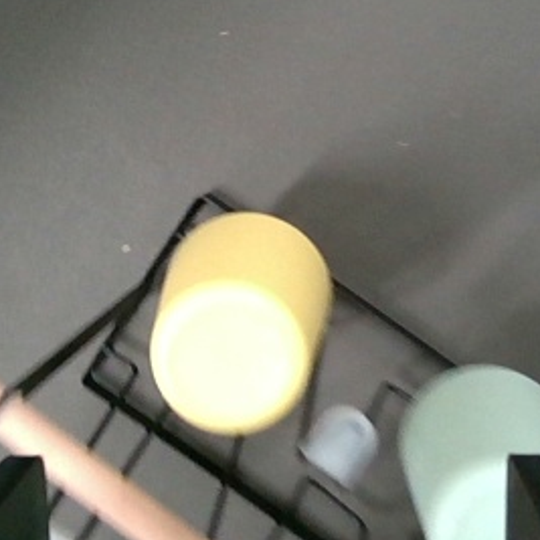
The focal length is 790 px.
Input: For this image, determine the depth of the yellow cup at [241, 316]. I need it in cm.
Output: 27.1
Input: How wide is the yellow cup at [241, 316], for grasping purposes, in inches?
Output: 2.3
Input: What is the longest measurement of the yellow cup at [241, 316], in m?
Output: 0.089
